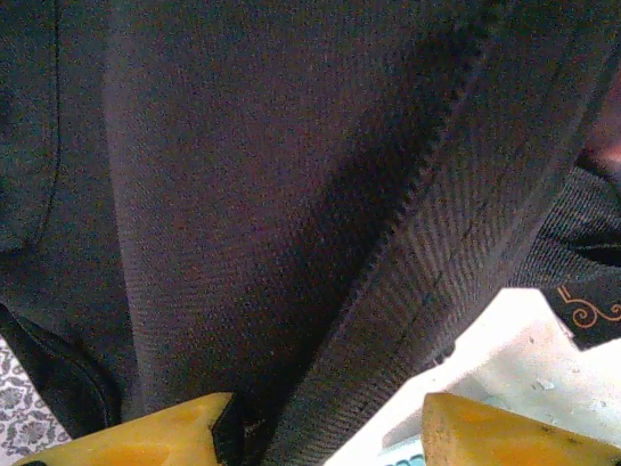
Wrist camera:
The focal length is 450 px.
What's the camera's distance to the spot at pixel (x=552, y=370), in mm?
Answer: 196 millimetres.
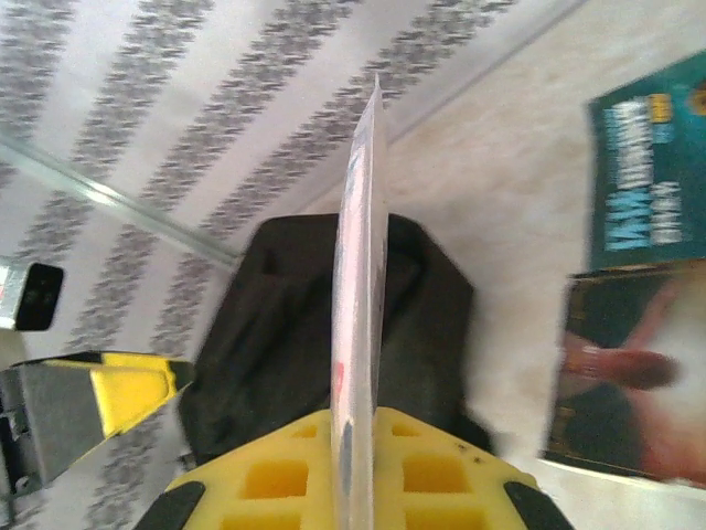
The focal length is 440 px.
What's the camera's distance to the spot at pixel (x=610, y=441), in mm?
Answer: 262 millimetres.
